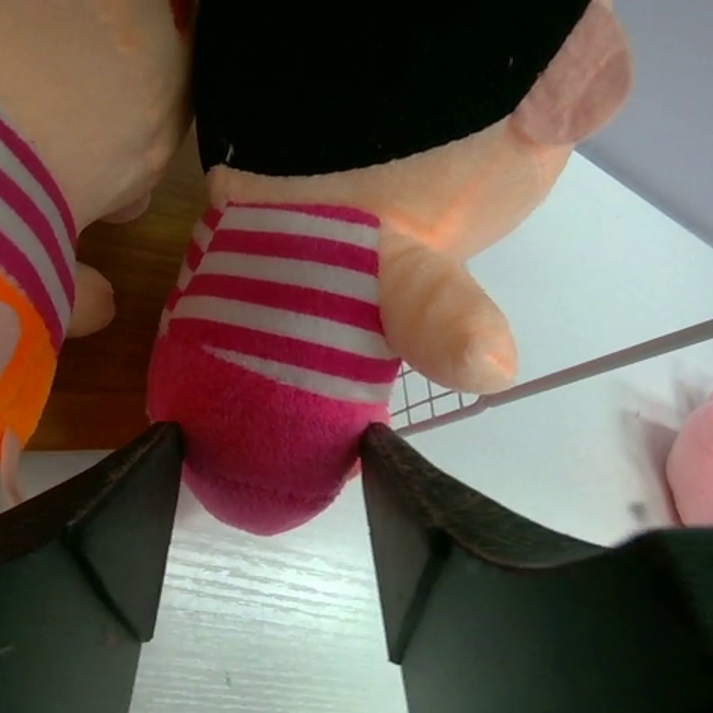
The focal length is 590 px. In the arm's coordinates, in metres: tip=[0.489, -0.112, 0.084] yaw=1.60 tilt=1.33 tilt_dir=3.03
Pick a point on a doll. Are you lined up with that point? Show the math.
Doll: at (381, 142)
Going straight down, the gripper lands at: (270, 433)
Error right in the picture ≈ 0.001 m
Error up in the picture ≈ 0.055 m
Picture right, in the arm's axes = (cos(yaw), sin(yaw)) = (cos(1.60), sin(1.60)) = (-0.029, 1.000)
Picture up, in the arm's axes = (-sin(yaw), cos(yaw)) = (-1.000, -0.029)
Move = error right · picture right + error up · picture up = 0.001 · (-0.029, 1.000) + 0.055 · (-1.000, -0.029) = (-0.055, -0.001) m
Goal = tip + move = (0.489, -0.112) + (-0.055, -0.001) = (0.434, -0.113) m
Length of the move = √((-0.055)² + (-0.001)²) = 0.055 m
Lined up (within 0.02 m)? 0.055 ≥ 0.02, so no
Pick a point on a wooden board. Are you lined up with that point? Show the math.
Wooden board: at (97, 405)
Going straight down, the gripper lands at: (270, 433)
Error right in the picture ≈ -0.032 m
Error up in the picture ≈ 0.019 m
Picture right, in the arm's axes = (cos(yaw), sin(yaw)) = (cos(1.60), sin(1.60)) = (-0.029, 1.000)
Picture up, in the arm's axes = (-sin(yaw), cos(yaw)) = (-1.000, -0.029)
Move = error right · picture right + error up · picture up = -0.032 · (-0.029, 1.000) + 0.019 · (-1.000, -0.029) = (-0.018, -0.033) m
Goal = tip + move = (0.489, -0.112) + (-0.018, -0.033) = (0.471, -0.145) m
Length of the move = √((-0.018)² + (-0.033)²) = 0.038 m
Lined up (within 0.02 m)? 0.038 ≥ 0.02, so no
